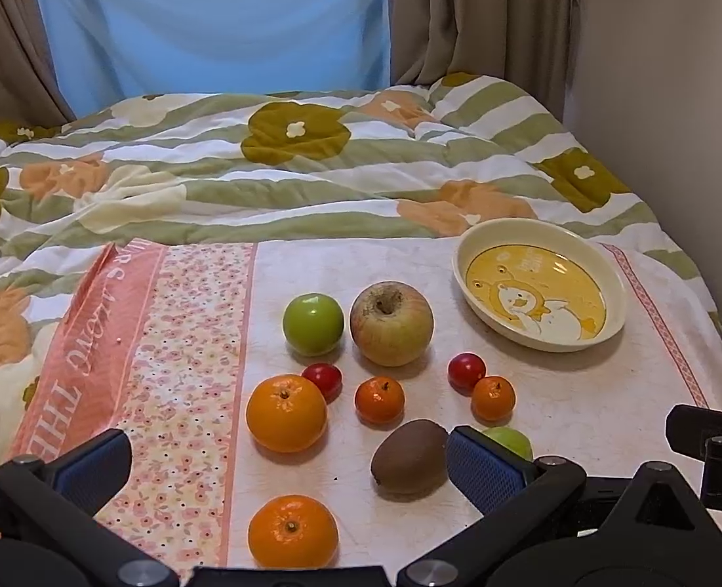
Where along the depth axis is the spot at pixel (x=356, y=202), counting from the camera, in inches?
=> about 37.0 in
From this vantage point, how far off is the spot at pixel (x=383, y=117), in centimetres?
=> about 123.0 cm
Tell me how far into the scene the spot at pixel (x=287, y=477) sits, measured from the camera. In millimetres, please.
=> about 352 mm
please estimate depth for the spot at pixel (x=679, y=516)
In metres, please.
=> about 0.076 m
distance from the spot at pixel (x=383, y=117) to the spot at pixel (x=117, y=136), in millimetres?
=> about 729 mm
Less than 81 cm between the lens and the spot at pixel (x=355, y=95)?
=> no
